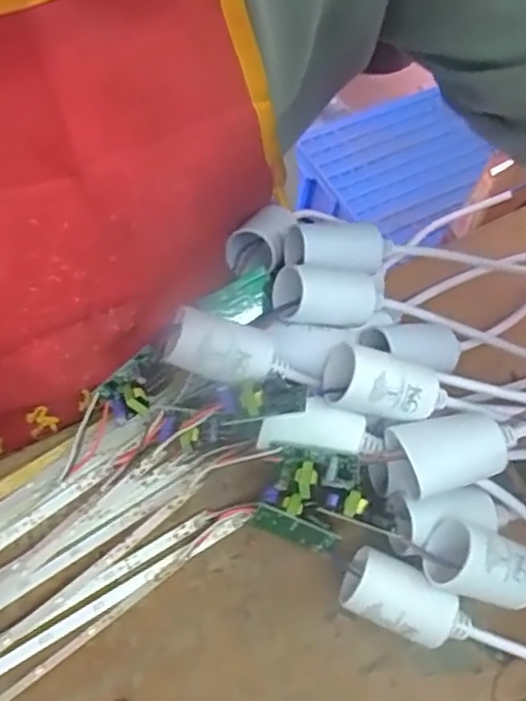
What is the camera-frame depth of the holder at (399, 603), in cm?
30.3
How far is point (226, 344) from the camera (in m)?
0.29
